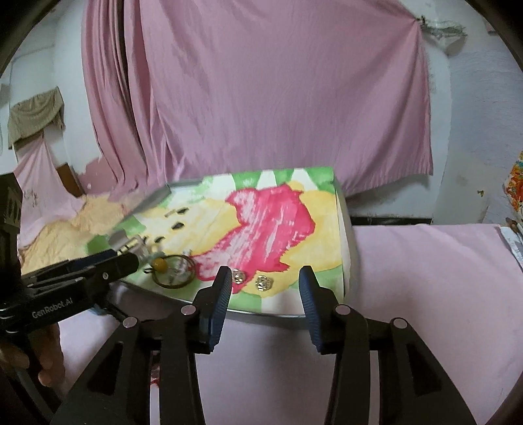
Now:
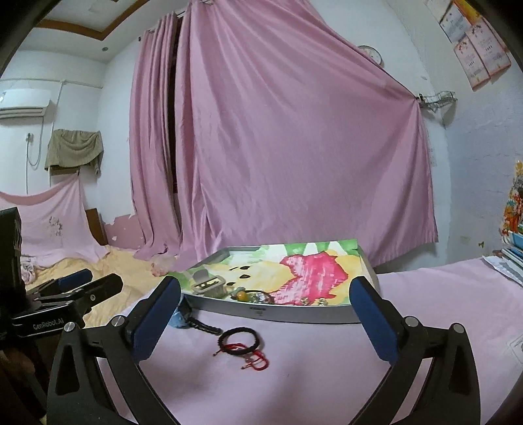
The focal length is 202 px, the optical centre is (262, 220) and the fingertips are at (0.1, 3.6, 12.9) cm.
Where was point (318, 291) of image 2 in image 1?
[265, 254]
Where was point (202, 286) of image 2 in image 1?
[124, 250]
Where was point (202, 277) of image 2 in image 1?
[119, 240]
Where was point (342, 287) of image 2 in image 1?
[302, 249]
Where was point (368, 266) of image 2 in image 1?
[344, 212]
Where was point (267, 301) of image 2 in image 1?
[189, 272]
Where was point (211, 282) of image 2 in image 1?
[131, 244]
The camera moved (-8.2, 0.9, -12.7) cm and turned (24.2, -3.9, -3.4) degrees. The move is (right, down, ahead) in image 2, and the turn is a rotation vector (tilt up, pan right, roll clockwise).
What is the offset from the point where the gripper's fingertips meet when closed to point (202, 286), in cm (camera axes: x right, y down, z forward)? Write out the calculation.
Match in image 1: (124, 250)
Lens distortion: too large to triangulate
Depth by eye ~ 31.7 cm
Right of the camera ~ -10.1 cm
Down from the camera ~ 11.2 cm
From the fingertips = (right, down, depth) - fingertips = (-10.1, 11.2, 31.7) - (0.1, 3.6, 12.9) = (-10.2, 7.6, 18.8) cm
Would closing now pinch that exact spot? no
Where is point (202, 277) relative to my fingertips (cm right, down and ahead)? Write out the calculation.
Match in image 1: (119, 240)
Lens distortion: too large to triangulate
Depth by eye ~ 34.0 cm
Right of the camera ~ -10.9 cm
Down from the camera ~ 10.2 cm
From the fingertips = (right, down, depth) - fingertips = (-10.9, 10.2, 34.0) - (0.1, 3.6, 12.9) = (-11.0, 6.6, 21.1) cm
Would closing now pinch that exact spot? no
